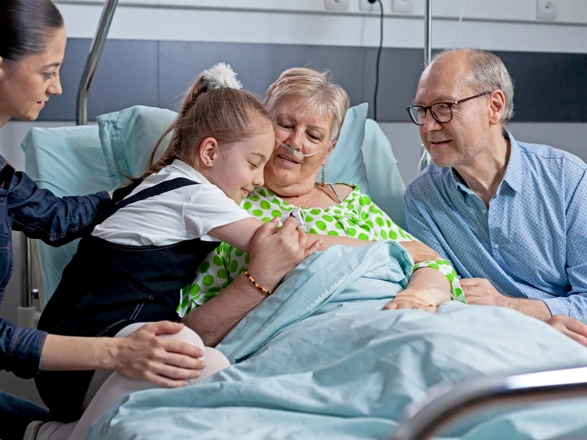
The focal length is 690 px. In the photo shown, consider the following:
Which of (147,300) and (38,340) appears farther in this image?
(147,300)

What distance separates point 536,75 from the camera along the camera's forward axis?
338 centimetres

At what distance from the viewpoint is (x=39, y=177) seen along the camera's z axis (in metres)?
2.04

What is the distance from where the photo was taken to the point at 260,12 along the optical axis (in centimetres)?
292

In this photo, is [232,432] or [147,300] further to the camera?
[147,300]

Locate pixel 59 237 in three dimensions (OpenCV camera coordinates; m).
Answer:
(-0.55, 0.04, 1.64)

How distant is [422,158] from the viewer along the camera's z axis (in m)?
2.71

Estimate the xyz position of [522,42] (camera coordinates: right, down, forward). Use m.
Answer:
(1.10, -0.85, 3.32)

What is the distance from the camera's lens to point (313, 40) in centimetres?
301

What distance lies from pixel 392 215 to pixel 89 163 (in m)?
1.01

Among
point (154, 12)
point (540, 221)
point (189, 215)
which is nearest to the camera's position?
point (189, 215)

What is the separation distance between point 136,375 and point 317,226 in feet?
2.35

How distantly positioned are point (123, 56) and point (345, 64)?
37.8 inches

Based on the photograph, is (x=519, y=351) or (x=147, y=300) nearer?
(x=519, y=351)

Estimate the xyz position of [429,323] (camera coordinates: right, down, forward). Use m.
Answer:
(0.25, 0.19, 1.26)

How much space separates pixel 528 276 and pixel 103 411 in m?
1.30

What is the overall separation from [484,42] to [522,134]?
495 mm

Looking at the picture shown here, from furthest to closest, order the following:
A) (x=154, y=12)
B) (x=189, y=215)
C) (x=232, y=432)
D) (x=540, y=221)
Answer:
(x=154, y=12) → (x=540, y=221) → (x=189, y=215) → (x=232, y=432)

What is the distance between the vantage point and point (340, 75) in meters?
3.09

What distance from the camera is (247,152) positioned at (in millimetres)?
1640

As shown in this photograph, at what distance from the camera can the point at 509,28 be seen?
3.29 metres

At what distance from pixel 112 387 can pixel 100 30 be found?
1400 millimetres

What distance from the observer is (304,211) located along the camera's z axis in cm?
188
